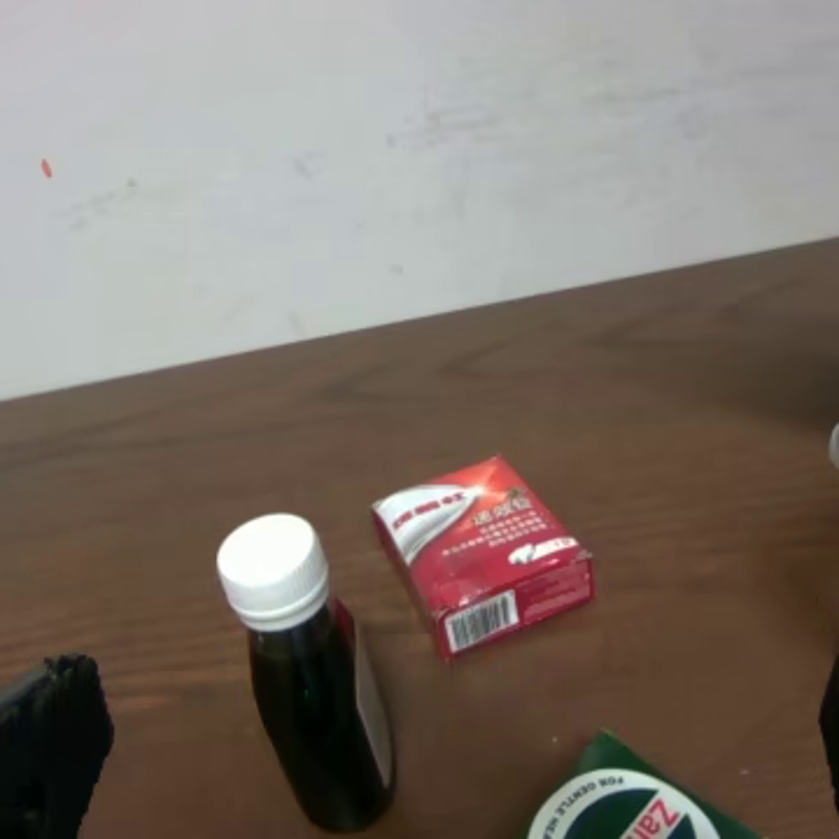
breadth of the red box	6.9 centimeters
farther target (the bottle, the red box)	the red box
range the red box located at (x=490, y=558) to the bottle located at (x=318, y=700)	10.7 centimeters
